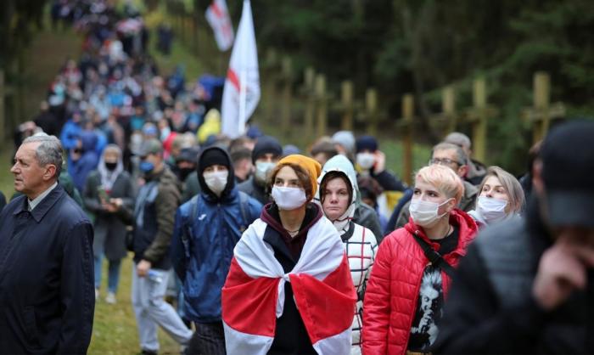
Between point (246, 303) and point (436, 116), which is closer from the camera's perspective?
point (246, 303)

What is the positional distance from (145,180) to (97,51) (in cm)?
3976

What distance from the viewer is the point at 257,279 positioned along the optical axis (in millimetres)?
6113

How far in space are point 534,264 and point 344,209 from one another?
13.0ft

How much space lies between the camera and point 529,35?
26531 millimetres

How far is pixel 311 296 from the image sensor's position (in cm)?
606

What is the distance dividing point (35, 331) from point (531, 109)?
45.0 feet

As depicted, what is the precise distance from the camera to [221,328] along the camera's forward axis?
8.15 metres

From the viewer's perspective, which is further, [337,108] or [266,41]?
[266,41]

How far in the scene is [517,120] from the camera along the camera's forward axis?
25453 mm

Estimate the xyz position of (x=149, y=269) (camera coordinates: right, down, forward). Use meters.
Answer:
(-1.50, 0.94, 10.60)

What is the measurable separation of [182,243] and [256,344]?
7.85ft

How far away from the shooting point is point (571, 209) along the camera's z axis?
2.97 m

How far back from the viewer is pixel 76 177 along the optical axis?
1588 centimetres

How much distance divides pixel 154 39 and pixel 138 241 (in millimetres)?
59895

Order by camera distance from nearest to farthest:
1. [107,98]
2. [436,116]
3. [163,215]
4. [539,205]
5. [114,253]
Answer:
[539,205] < [163,215] < [114,253] < [436,116] < [107,98]

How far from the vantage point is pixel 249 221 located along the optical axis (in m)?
8.27

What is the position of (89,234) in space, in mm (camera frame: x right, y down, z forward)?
(-1222, 337, 6145)

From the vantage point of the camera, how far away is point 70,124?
23516 millimetres

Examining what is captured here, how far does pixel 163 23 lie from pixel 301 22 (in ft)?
95.7

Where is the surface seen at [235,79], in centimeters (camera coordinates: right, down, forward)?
(-105, -168, 1789)

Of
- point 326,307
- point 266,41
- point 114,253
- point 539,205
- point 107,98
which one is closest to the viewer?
point 539,205

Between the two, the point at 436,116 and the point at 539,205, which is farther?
the point at 436,116
